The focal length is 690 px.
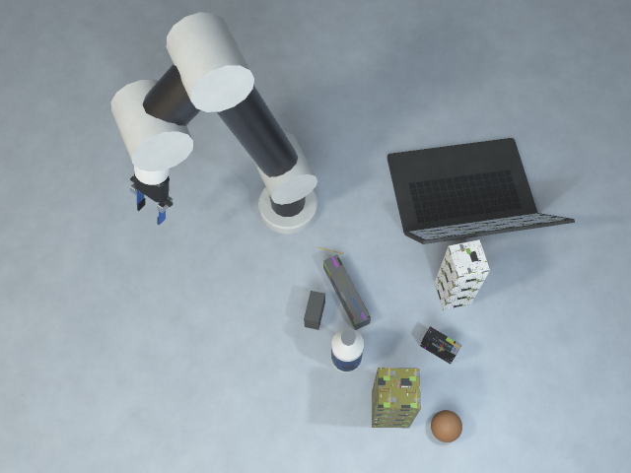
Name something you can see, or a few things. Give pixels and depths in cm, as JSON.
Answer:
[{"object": "box", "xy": [315, 309], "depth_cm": 153.9}, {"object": "bottle", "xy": [347, 350], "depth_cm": 142.2}]

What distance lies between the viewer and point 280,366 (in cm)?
154.9

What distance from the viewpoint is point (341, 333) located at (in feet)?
4.72

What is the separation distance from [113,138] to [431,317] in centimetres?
92.4

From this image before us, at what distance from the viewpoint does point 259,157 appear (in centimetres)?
139.3

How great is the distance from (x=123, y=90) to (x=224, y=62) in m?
0.22

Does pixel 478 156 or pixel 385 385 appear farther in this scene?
pixel 478 156

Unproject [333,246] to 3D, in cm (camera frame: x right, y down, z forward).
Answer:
(4.4, 2.5, 167.0)

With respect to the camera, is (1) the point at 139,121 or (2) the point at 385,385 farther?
(2) the point at 385,385

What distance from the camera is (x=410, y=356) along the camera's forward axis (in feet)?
5.09

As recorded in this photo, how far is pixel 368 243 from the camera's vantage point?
1.67 metres

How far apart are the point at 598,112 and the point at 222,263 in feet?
3.51

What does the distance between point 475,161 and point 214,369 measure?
823 mm

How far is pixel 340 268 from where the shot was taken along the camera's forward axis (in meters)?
1.60

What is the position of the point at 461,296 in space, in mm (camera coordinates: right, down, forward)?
(326, 133, 1529)

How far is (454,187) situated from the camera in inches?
67.71

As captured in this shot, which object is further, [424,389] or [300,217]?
[300,217]

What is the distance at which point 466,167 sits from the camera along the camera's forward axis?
174.6 cm
